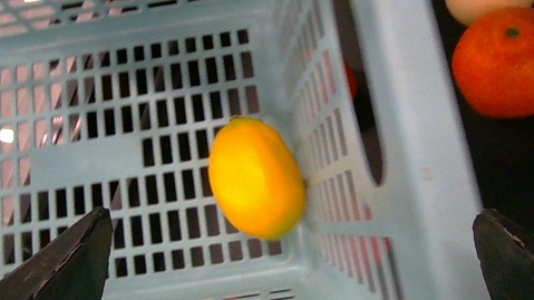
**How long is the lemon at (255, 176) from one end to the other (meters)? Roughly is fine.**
0.08

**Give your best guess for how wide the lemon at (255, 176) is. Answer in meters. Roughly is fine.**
0.06

